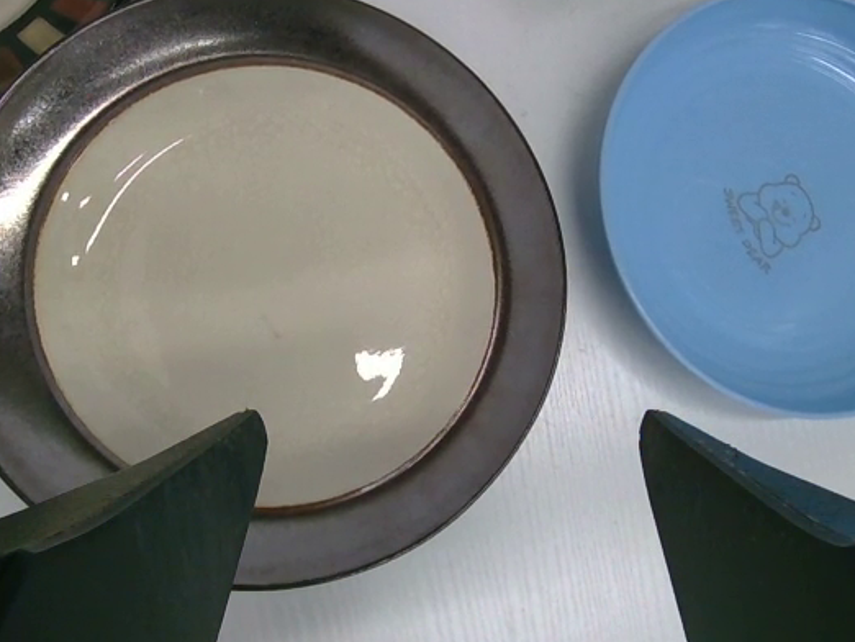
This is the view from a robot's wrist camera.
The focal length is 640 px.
Relative to the end effector, the blue plate seen at column 790, row 171 falls on the right.
The brown-rimmed plate seen at column 36, row 384 is located 167 mm from the end effector's fingertips.
Only counting the approach direction, the blue plate seen at column 790, row 171 is forward of the fingertip plane by 184 mm.
